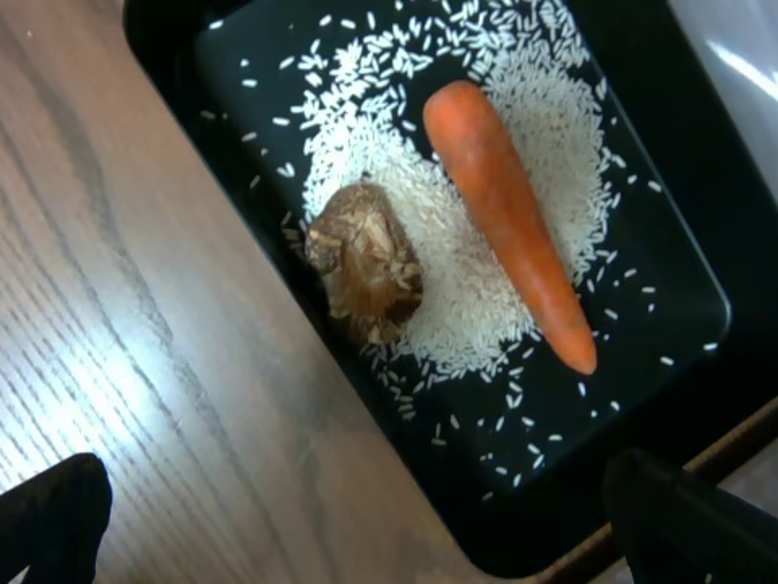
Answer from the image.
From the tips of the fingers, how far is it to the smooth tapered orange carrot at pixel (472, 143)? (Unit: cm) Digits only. 15.4
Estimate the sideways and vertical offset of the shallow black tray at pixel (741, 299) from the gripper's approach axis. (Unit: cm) 18.4 to the right; 4.1 down
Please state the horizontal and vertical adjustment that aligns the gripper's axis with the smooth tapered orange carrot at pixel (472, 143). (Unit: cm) 4.5 to the right; 3.3 up
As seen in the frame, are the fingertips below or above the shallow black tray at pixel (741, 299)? below
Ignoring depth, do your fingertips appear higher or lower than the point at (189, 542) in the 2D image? higher
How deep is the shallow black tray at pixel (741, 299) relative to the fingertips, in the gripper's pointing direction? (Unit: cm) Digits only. 15.4
